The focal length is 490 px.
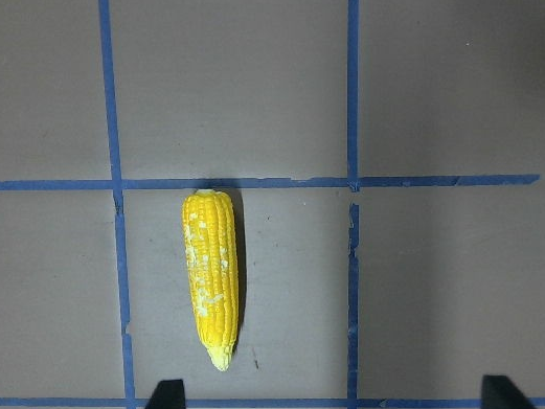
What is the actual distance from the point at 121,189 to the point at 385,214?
0.876 feet

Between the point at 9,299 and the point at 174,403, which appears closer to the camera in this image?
the point at 174,403

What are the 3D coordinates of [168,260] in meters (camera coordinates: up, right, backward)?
(-0.058, -0.107, -0.504)

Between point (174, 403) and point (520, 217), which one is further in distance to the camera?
point (520, 217)

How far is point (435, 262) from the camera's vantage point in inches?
19.24

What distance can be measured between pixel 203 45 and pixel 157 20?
0.049 metres

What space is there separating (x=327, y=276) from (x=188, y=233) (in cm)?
15.0

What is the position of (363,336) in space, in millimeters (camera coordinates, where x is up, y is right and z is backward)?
(-139, 96, -503)

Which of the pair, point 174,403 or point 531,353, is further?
point 531,353

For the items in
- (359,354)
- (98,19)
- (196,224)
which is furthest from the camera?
(359,354)

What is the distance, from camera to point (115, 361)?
522 mm

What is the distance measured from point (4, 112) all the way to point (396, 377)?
48.3 centimetres

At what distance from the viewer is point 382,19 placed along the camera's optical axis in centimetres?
46.1

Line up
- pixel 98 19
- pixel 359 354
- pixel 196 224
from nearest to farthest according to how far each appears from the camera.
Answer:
1. pixel 196 224
2. pixel 98 19
3. pixel 359 354

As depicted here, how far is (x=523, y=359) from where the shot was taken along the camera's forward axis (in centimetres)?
49.7

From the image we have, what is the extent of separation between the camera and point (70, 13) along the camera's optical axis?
47.6 centimetres

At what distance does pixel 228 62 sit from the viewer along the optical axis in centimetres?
47.4

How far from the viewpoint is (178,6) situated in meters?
0.469

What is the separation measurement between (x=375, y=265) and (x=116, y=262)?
26.6 centimetres

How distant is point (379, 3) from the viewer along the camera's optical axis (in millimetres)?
459

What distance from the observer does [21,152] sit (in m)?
0.497

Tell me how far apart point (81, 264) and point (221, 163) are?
0.592 ft

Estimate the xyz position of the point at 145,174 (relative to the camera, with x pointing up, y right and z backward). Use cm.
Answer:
(3.0, -12.7, -49.3)
